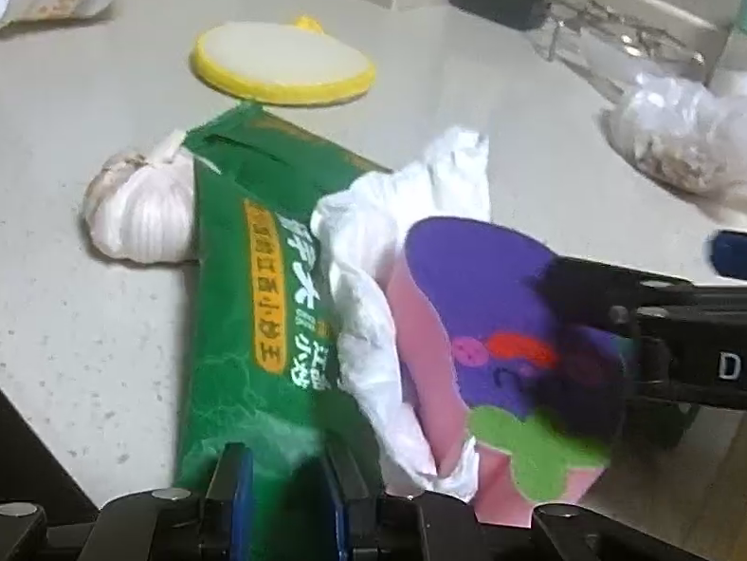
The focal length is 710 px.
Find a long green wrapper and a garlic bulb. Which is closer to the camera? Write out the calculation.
Long green wrapper: pixel (268, 309), depth: about 20.0 cm
Garlic bulb: pixel (140, 215), depth: about 23.9 cm
Depths: 20.0 < 23.9
Closer to the camera: long green wrapper
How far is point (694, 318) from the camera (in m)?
0.133
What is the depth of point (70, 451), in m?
0.187
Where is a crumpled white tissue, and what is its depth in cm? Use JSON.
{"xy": [401, 224], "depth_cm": 22.8}
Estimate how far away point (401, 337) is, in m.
0.192
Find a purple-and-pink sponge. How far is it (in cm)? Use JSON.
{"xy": [486, 328], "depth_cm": 18.8}
